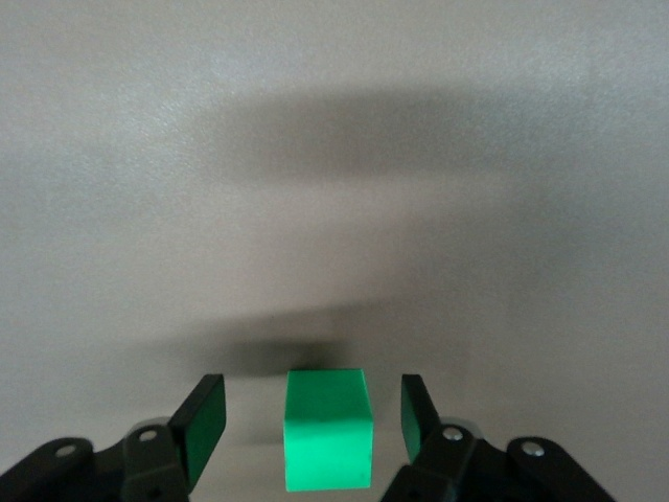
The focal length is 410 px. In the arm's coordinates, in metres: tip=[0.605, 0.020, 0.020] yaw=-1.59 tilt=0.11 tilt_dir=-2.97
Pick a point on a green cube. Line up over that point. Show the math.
Green cube: pixel (329, 429)
Going straight down, the gripper lands at: (311, 408)
Offset right in the picture ≈ 0.007 m
Offset up in the picture ≈ 0.002 m
Picture right, in the arm's axes = (cos(yaw), sin(yaw)) = (cos(-1.59), sin(-1.59)) = (-0.019, -1.000)
Picture up, in the arm's axes = (-sin(yaw), cos(yaw)) = (1.000, -0.019)
Move = offset right × picture right + offset up × picture up = 0.007 × (-0.019, -1.000) + 0.002 × (1.000, -0.019) = (0.002, -0.007) m
New position = tip + move = (0.605, 0.020) + (0.002, -0.007) = (0.607, 0.013) m
Length of the move = √(0.002² + (-0.007)²) = 0.007 m
Lined up before moving (within 0.02 m)? 0.007 < 0.02, so yes
